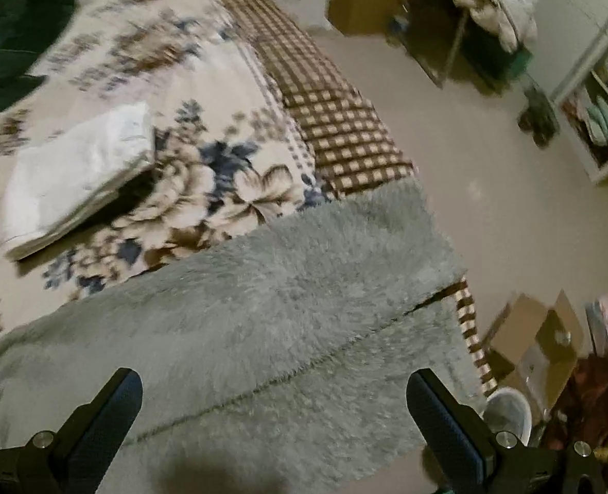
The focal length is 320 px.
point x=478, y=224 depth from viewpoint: 106.6cm.
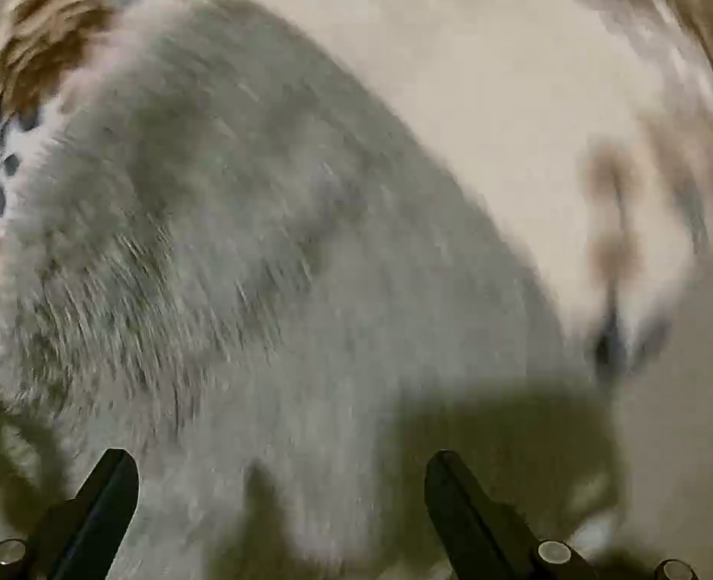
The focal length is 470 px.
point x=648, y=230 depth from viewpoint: 17.2cm.
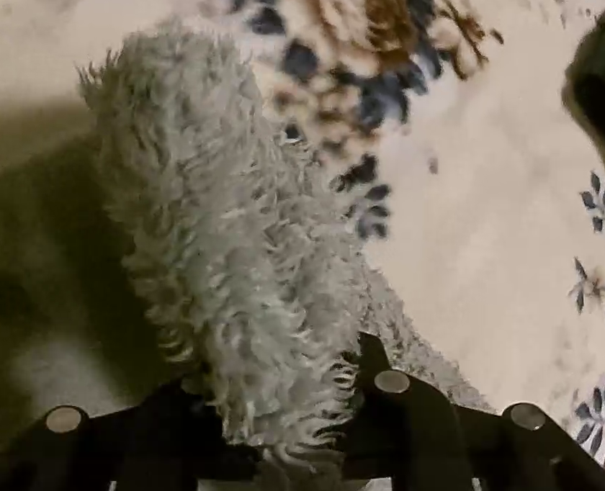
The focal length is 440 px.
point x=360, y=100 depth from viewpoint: 22.9cm.
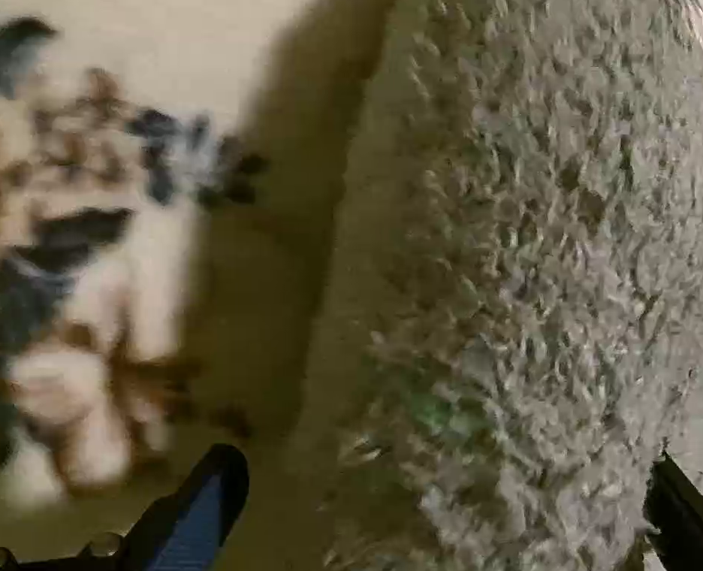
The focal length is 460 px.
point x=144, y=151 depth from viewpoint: 8.7cm.
